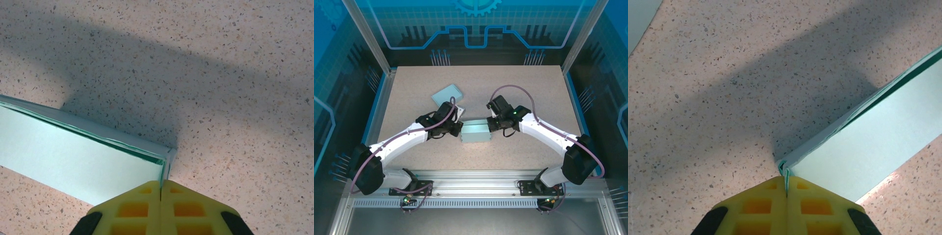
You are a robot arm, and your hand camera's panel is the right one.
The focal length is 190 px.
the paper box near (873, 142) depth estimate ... 11.2 centimeters.
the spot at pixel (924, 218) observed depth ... 21.7 centimeters.
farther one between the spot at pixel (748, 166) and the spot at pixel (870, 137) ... The spot at pixel (748, 166).
